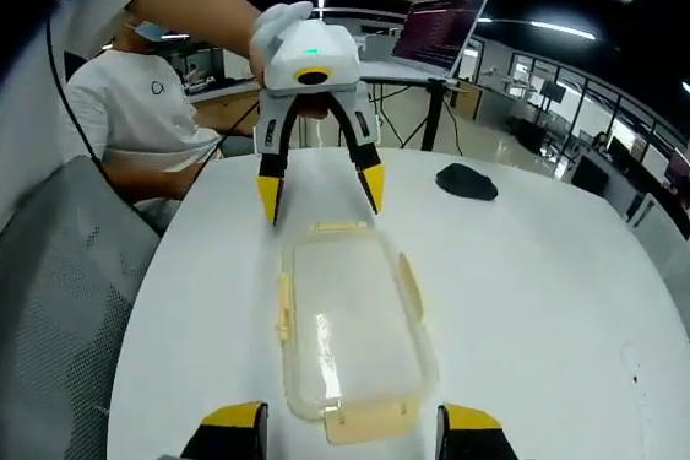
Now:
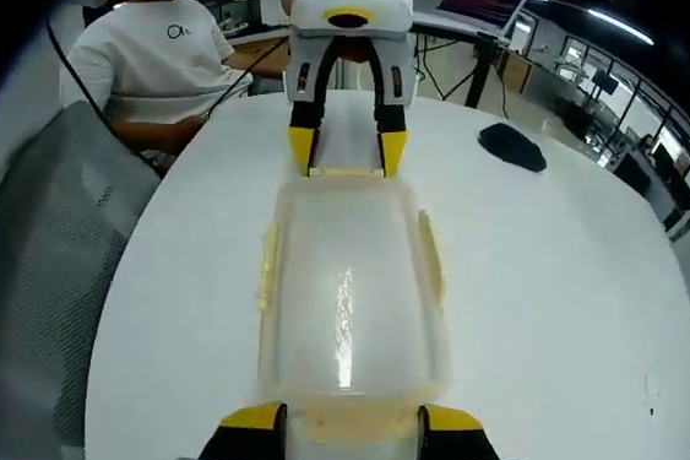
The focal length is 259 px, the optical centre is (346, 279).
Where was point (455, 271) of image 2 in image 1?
[430, 297]
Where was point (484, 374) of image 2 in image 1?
[468, 372]
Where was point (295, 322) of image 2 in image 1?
[310, 352]
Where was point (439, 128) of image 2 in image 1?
[402, 176]
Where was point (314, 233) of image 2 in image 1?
[313, 280]
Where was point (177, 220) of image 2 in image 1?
[186, 275]
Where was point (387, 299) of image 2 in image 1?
[380, 326]
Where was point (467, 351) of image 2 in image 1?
[450, 356]
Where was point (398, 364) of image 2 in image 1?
[398, 374]
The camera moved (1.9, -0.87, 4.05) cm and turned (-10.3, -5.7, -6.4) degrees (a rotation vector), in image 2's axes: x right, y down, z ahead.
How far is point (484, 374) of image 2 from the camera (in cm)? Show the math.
In image 1: (468, 372)
Lens distortion: too large to triangulate
Depth ≈ 14.3 cm
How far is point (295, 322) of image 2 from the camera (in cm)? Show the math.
In image 1: (310, 352)
Lens distortion: small
Corrected for the turn = (310, 352) rotated by (10.3, 5.7, 6.4) degrees = (332, 300)
Parallax in x = 332 − 295 = 37 px
Pixels from centre = 332 − 346 = -14 px
Depth = (focal length × move right − pixels from centre × move ahead) / parallax = (259 × 1.9 − (-14) × 4.05) / 37 = (492.1 − (-56.7)) / 37 = 548.8 / 37 = 14.8 cm
